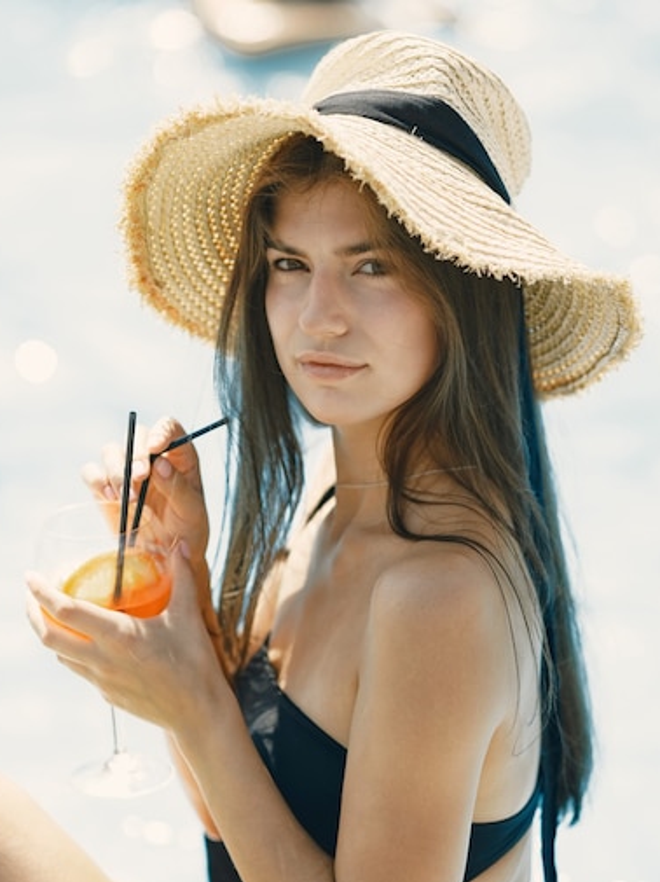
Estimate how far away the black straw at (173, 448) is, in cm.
194.7
